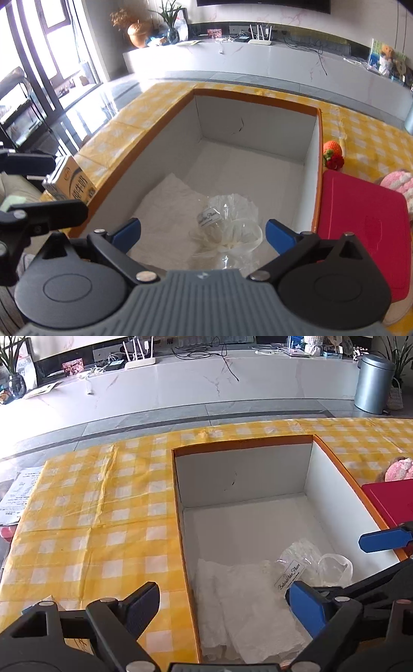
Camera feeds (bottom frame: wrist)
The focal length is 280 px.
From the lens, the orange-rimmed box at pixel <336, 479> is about 0.33 metres away.
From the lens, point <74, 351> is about 1.57 metres away.
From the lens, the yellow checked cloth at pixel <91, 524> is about 0.43 metres away.
